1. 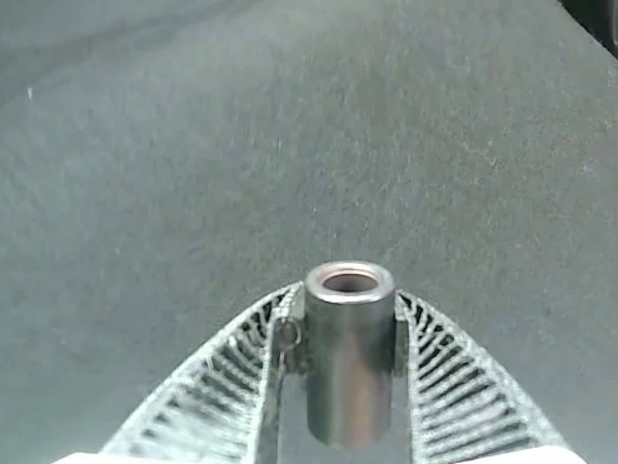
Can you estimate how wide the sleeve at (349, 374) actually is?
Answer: 2.1 cm
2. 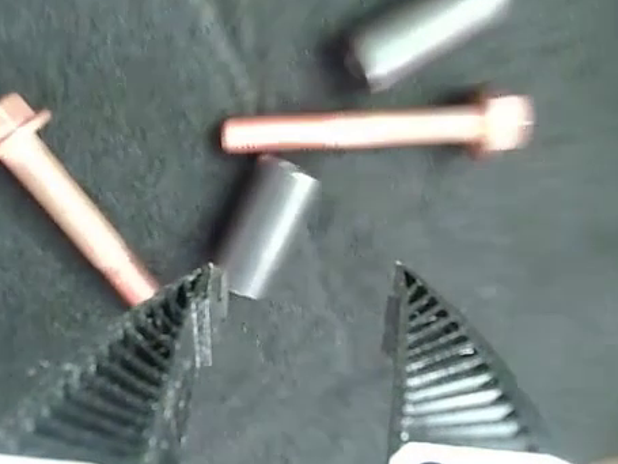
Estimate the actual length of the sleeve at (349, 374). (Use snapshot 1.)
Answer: 4.1 cm
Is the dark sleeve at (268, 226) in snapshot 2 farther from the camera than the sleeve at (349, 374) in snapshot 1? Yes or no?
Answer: Yes
